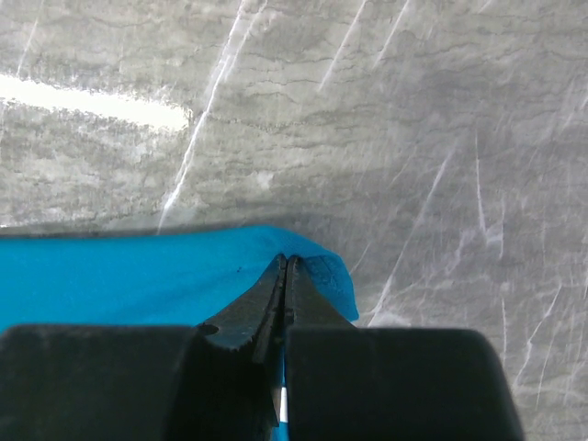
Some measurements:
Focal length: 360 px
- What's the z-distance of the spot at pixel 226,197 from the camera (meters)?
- The spot at pixel 226,197 is at a depth of 0.169 m.
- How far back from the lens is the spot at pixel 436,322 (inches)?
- From the viewpoint of this photo, the spot at pixel 436,322 is 7.7 in away.
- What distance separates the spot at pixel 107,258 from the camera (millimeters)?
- Looking through the camera, the spot at pixel 107,258 is about 169 mm away.
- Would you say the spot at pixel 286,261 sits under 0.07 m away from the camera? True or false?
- false
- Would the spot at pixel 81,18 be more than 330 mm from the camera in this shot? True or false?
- false
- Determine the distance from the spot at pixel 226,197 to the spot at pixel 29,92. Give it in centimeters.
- Measured in 3D, the distance from the spot at pixel 226,197 to the spot at pixel 29,92 is 9.3 cm.
